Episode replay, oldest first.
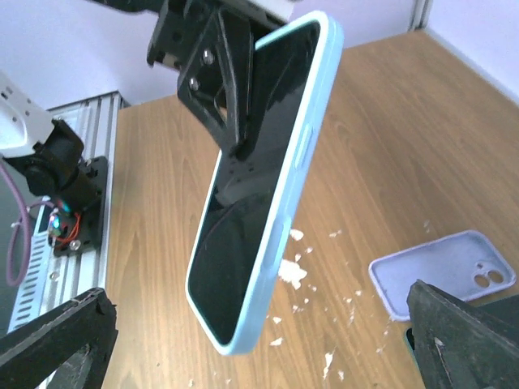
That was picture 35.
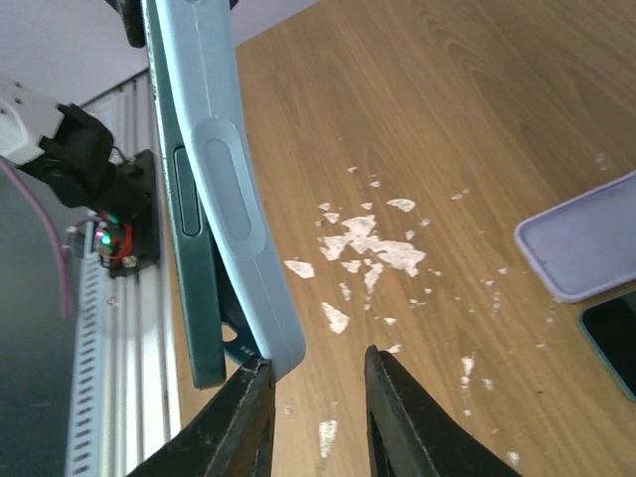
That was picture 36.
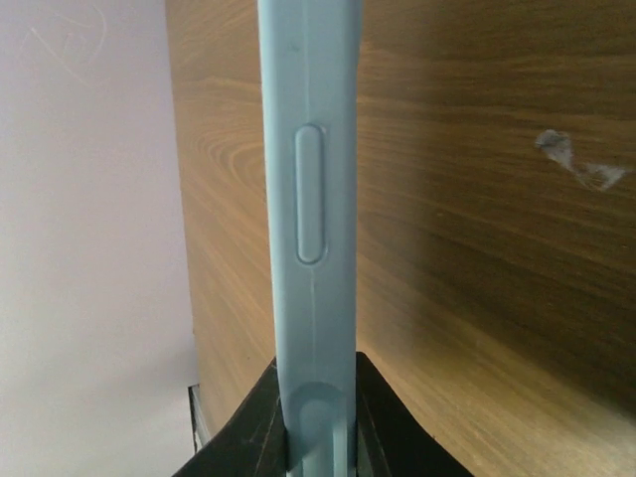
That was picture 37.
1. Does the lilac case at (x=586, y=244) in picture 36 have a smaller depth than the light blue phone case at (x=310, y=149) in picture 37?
nope
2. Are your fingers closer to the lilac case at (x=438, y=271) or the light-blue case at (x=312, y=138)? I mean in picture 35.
the light-blue case
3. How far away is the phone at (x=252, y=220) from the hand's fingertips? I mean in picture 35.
4.9 cm
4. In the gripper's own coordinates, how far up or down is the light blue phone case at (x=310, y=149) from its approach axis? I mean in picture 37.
up by 6.0 cm
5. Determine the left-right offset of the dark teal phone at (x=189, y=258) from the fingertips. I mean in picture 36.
left by 2.5 cm
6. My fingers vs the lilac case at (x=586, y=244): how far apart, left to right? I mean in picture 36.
right by 21.3 cm
